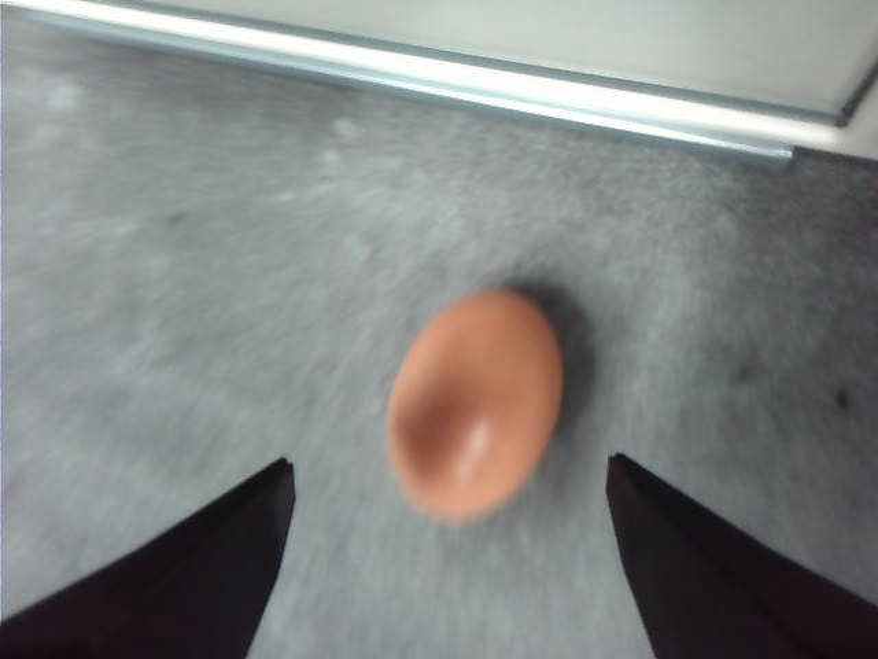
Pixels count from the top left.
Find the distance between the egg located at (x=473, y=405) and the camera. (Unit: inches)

5.8in

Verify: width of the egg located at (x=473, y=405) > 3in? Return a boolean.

false

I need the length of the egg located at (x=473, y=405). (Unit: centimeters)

6.0cm

